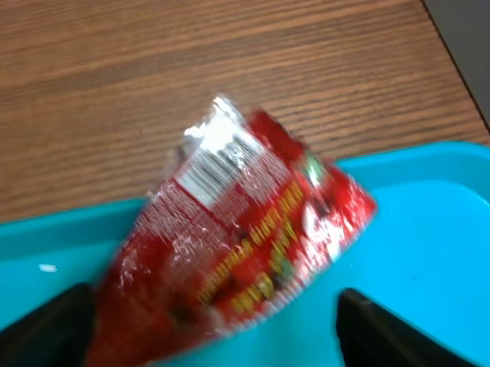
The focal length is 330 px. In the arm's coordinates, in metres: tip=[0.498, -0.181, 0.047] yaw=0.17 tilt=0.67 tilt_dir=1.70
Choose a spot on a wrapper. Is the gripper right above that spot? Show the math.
Wrapper: pixel (257, 213)
Where the gripper would land: (211, 294)
Gap right in the image ≈ 0.016 m
Gap up in the image ≈ 0.028 m
Image right, in the arm's axes = (cos(yaw), sin(yaw)) = (cos(0.17), sin(0.17)) = (0.986, 0.169)
Image up, in the arm's axes = (-sin(yaw), cos(yaw)) = (-0.169, 0.986)
Move = gap right * image right + gap up * image up = 0.016 * (0.986, 0.169) + 0.028 * (-0.169, 0.986) = (0.011, 0.030) m
Goal = tip + move = (0.498, -0.181) + (0.011, 0.030) = (0.509, -0.151) m
Distance to move = sqrt(0.011^2 + 0.030^2) = 0.032 m
Lined up (within 0.02 m)? 0.032 >= 0.02, so no
